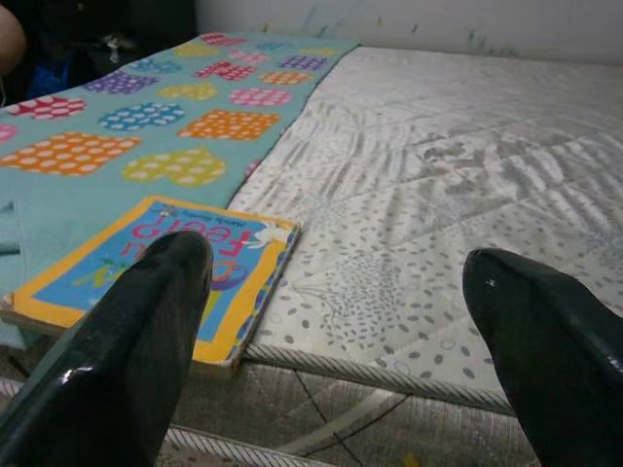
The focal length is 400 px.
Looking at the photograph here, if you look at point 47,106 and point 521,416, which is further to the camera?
point 47,106

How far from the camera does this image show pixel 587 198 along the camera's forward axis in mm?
467

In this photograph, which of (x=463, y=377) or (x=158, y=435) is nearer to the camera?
(x=158, y=435)

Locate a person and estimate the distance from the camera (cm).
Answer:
(9,44), 82.7 cm

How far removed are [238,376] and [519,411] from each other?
21.6 cm

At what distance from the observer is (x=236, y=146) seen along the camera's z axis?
1.889ft

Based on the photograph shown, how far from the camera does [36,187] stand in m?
0.453

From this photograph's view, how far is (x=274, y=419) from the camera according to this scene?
26.4 cm

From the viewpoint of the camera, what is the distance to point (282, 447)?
26.7 centimetres

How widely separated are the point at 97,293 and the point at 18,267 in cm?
9.2

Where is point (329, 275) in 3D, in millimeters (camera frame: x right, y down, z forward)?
(13, 35, 337)

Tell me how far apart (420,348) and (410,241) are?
0.133 m

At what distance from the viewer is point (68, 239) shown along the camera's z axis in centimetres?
35.7

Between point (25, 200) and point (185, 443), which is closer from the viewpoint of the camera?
point (185, 443)

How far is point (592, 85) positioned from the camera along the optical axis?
38.77 inches

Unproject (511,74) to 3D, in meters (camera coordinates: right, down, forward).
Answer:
(0.536, -0.435, 1.060)

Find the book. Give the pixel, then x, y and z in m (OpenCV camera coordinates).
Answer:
(115, 255), at (-0.169, 0.018, 0.334)

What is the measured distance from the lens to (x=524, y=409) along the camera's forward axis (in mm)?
76

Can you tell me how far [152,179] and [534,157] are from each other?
1.742 ft
